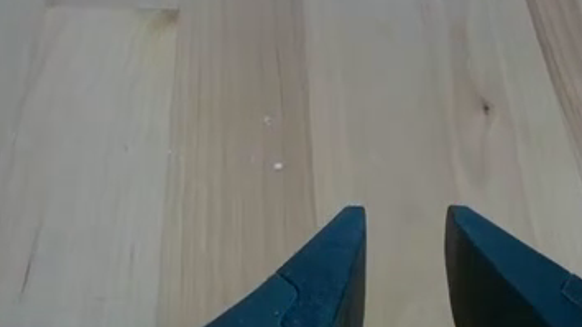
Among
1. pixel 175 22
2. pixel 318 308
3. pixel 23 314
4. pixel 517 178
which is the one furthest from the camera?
pixel 175 22

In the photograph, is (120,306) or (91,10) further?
(91,10)

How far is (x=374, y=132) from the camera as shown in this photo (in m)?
0.185

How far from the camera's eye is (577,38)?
0.206 meters

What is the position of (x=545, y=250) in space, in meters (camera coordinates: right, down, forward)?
(0.084, 0.029, 0.169)

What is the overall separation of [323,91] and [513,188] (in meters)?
0.075

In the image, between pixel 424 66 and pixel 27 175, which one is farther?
pixel 424 66

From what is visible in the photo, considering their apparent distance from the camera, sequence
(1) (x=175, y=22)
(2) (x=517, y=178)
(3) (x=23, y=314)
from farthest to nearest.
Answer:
(1) (x=175, y=22)
(2) (x=517, y=178)
(3) (x=23, y=314)

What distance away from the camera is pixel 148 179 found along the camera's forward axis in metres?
0.176

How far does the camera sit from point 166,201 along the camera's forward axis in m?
0.173

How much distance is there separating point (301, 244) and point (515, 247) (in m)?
0.093

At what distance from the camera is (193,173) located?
177 millimetres

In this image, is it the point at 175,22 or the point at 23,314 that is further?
the point at 175,22

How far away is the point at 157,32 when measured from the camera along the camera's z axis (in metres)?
0.200

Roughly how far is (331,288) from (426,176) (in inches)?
4.55

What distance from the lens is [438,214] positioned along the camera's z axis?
0.173 metres

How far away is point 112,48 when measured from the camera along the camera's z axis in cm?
19.6

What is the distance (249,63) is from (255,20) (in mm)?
20

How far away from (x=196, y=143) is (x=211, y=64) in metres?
0.032

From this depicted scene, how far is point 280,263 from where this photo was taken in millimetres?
166

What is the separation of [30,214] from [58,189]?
10 mm

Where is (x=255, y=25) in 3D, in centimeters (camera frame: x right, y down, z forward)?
(-1.3, -5.3, 20.3)

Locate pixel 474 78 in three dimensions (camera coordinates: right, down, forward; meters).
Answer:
(0.070, -0.033, 0.196)
